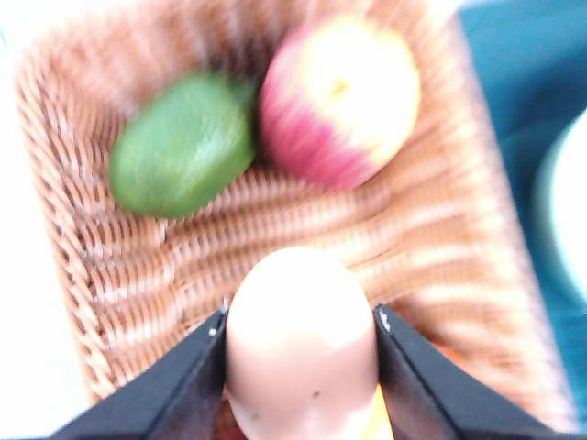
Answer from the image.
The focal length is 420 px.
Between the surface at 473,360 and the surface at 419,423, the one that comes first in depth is the surface at 419,423.
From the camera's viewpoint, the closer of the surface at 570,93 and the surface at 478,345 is the surface at 478,345.
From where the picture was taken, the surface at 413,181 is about 222 mm away.
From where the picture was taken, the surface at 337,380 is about 104 mm away.
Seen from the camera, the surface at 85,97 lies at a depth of 209 mm.
